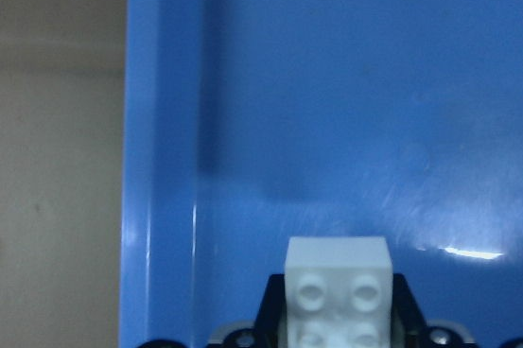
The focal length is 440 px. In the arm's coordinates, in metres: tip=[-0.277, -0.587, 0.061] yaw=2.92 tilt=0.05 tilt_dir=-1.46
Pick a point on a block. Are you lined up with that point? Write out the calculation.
Block: pixel (339, 278)
Spot straight below the gripper: (339, 296)
Error right in the image: about -0.002 m
Error up in the image: about 0.019 m
Image right, in the arm's axes = (cos(yaw), sin(yaw)) = (cos(2.92), sin(2.92)) = (-0.976, 0.220)
Image up, in the arm's axes = (-sin(yaw), cos(yaw)) = (-0.220, -0.976)
Move = error right * image right + error up * image up = -0.002 * (-0.976, 0.220) + 0.019 * (-0.220, -0.976) = (-0.002, -0.019) m
New position = tip + move = (-0.277, -0.587) + (-0.002, -0.019) = (-0.279, -0.606) m
Distance to move = sqrt((-0.002)^2 + (-0.019)^2) = 0.019 m
Lined up (within 0.02 m)? 0.019 < 0.02, so yes
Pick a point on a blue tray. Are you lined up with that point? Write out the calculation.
Blue tray: pixel (343, 73)
Spot straight below the gripper: (339, 296)
Error right in the image: about 0.006 m
Error up in the image: about 0.085 m
Image right, in the arm's axes = (cos(yaw), sin(yaw)) = (cos(2.92), sin(2.92)) = (-0.976, 0.220)
Image up, in the arm's axes = (-sin(yaw), cos(yaw)) = (-0.220, -0.976)
Move = error right * image right + error up * image up = 0.006 * (-0.976, 0.220) + 0.085 * (-0.220, -0.976) = (-0.025, -0.082) m
New position = tip + move = (-0.277, -0.587) + (-0.025, -0.082) = (-0.302, -0.669) m
Distance to move = sqrt((-0.025)^2 + (-0.082)^2) = 0.086 m
Lined up (within 0.02 m)? 0.086 >= 0.02, so no
